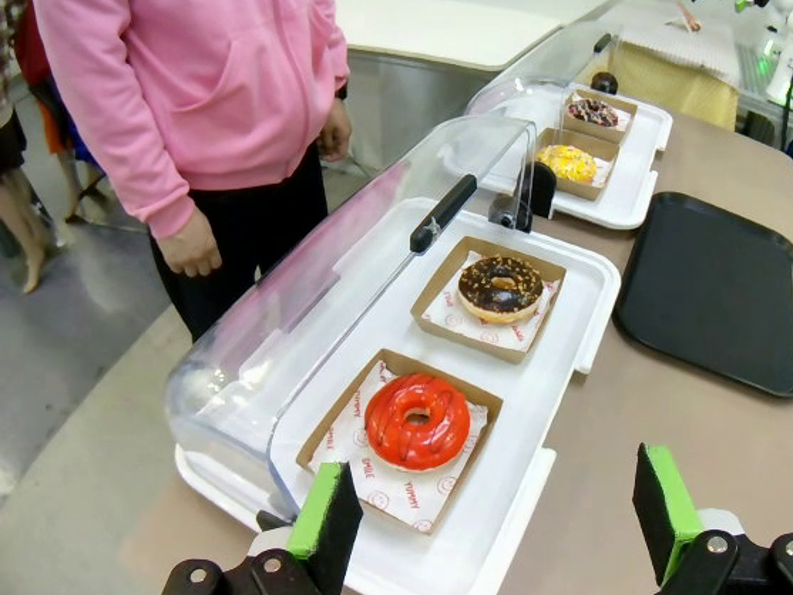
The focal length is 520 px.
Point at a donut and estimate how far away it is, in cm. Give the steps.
Pixel: (416, 417)
Endpoints: (365, 422), (469, 422)
Apparent size = 469 - 365 = 104 px
True size ≈ 9.1 cm
Distance from the camera = focal length * true size / apparent size = 520 * 9.1 / 104 = 45.5 cm
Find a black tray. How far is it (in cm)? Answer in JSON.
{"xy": [713, 295], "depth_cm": 61.6}
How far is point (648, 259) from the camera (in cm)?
65.7
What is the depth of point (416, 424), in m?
0.449
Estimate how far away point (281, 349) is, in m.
0.303
